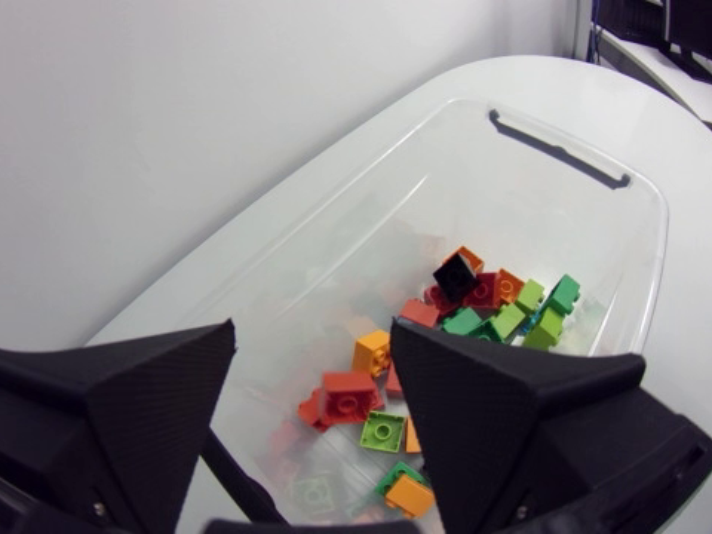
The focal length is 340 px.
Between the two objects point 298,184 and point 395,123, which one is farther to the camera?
point 395,123

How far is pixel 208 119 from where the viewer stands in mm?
350

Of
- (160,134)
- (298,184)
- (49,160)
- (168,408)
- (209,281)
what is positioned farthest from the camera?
(298,184)

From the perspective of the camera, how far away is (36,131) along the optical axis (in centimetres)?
19.8

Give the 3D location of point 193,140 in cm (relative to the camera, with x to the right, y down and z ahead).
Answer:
(-19.4, -15.3, 35.1)

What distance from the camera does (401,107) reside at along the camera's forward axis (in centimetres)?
54.5

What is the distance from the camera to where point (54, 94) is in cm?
19.3

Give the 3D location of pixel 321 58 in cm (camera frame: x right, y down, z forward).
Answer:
(-4.2, -29.6, 41.1)

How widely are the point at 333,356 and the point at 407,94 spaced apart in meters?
0.539

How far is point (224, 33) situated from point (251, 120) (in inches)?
4.95

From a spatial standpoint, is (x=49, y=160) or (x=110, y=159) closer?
(x=49, y=160)

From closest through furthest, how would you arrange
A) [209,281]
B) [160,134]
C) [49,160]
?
[49,160] → [160,134] → [209,281]

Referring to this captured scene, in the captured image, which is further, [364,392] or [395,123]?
[395,123]

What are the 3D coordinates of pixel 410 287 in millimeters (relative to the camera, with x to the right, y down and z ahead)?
(50, 18, 305)

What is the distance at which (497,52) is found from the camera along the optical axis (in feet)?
2.508

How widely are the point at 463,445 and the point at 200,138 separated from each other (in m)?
0.409

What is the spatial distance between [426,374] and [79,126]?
1.231 ft

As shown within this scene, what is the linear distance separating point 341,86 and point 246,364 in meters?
0.443

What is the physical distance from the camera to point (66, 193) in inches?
10.21

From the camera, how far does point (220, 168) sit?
402 mm

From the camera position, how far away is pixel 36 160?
213 mm

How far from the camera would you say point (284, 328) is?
0.670ft

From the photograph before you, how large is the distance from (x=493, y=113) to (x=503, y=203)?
0.266 feet
